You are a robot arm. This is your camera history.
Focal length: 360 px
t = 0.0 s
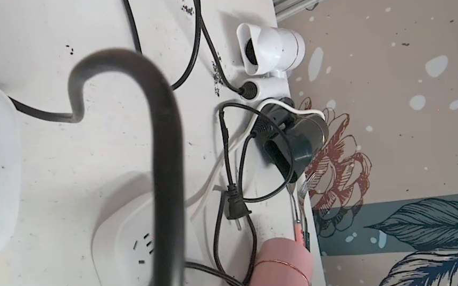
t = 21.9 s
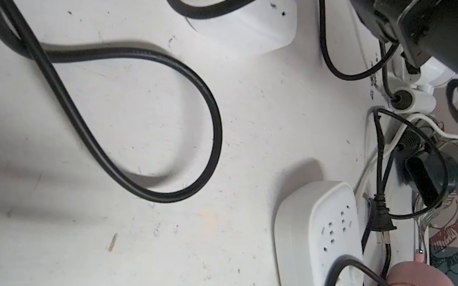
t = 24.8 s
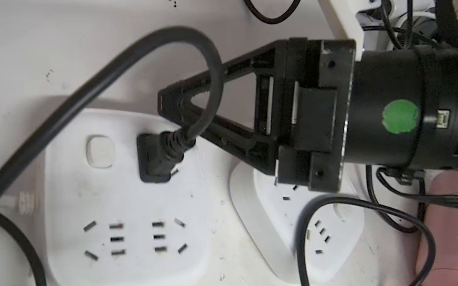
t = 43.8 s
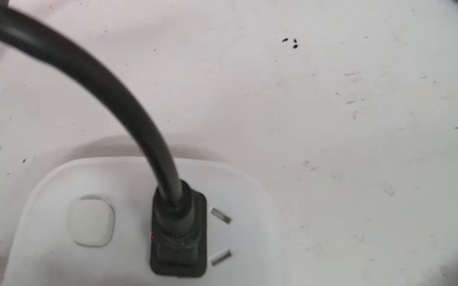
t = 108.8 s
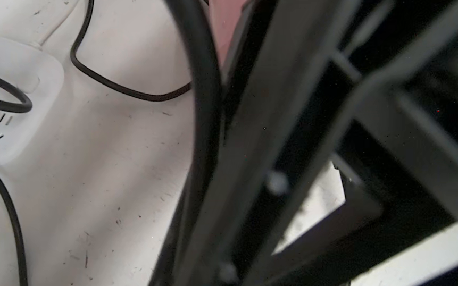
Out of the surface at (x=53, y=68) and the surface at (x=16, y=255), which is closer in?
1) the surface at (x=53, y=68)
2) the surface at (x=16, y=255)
2
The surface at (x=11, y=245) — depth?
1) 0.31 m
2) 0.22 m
2
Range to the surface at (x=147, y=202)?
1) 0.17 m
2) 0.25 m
2
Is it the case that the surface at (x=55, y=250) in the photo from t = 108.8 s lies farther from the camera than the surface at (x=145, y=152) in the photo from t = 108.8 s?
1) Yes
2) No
2
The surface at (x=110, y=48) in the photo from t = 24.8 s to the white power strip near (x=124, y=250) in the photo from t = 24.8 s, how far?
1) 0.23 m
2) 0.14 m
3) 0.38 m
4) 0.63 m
2
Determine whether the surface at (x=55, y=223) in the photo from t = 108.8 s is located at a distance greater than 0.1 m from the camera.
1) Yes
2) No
1
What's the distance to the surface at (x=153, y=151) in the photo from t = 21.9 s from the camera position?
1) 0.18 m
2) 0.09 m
1
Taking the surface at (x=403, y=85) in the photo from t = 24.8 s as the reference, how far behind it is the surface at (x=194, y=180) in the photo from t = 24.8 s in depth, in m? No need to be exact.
0.03 m
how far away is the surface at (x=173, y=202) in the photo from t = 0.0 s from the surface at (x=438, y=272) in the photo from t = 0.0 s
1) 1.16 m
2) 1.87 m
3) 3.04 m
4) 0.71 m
4
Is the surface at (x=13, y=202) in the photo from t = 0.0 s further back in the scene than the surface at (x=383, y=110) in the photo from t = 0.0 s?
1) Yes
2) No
2
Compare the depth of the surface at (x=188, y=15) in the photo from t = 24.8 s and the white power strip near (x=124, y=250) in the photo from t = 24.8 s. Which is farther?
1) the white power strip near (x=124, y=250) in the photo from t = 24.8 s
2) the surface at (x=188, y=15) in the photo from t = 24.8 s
2
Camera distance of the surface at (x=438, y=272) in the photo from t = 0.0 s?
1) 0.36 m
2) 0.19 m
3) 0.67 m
3
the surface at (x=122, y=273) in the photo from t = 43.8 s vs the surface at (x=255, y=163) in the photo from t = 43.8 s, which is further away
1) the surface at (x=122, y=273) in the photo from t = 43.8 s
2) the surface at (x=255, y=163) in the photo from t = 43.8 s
2
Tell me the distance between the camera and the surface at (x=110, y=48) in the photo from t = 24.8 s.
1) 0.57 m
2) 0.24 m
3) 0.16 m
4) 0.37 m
2
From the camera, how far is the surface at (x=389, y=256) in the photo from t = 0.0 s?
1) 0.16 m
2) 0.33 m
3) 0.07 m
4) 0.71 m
4
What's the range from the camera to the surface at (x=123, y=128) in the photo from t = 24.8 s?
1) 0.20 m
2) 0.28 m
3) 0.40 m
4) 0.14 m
1
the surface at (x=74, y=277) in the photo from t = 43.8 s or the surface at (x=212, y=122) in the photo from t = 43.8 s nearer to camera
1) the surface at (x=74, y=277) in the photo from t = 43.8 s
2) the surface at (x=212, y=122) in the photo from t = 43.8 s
1
